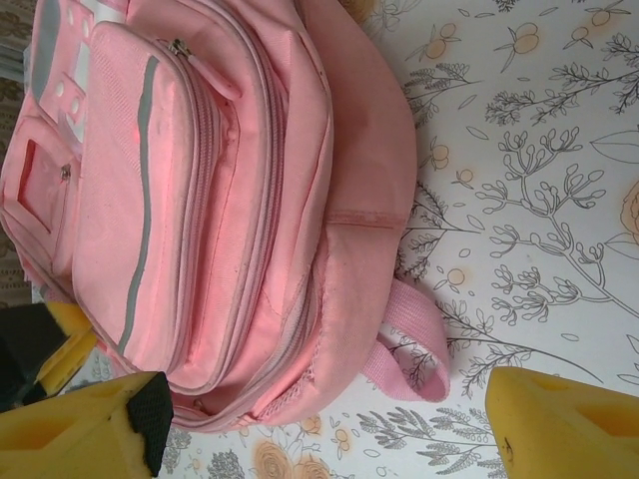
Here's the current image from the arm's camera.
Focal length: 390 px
Operator: Quick sanity check: point (445,385) more than 390 millimeters out from the camera?
Robot: nope
Operator: Along the viewing direction, how far away is point (109,294)?
Robot: The z-distance from the camera to point (109,294) is 288 millimeters.
Operator: Tell me by how much point (100,329) is farther from the camera than point (347,146).
Robot: The distance from the camera to point (100,329) minus the distance to point (347,146) comes out to 111 millimeters.
Operator: how far between point (434,50) and point (347,146)
Robot: Straight-line distance, point (434,50) to point (347,146): 85 millimeters.
Operator: Now find how far point (261,306) is from point (445,385).
Robot: The distance from point (445,385) to point (261,306) is 110 millimeters.
Operator: How much distance separates the camera from point (261,306)?
Robot: The distance from the camera to point (261,306) comes out to 215 millimeters.
